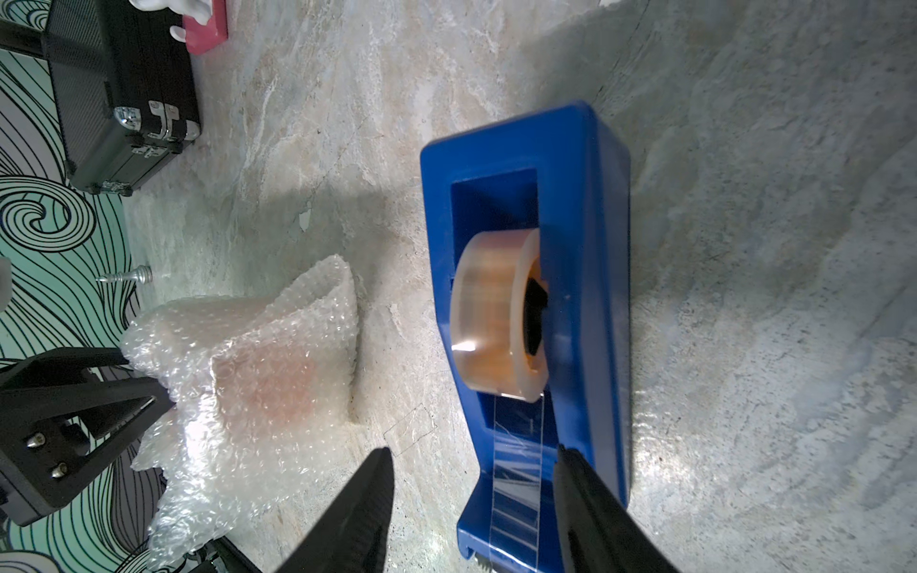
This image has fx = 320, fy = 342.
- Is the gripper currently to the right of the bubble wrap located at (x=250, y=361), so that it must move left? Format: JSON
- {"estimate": true}
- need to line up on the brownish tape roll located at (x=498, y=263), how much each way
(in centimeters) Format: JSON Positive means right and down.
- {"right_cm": 0.8, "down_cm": -5.2}
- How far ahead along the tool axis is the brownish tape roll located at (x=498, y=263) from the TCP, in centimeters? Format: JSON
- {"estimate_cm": 2.1}
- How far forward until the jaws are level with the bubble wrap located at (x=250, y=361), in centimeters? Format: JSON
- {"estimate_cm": 7.3}
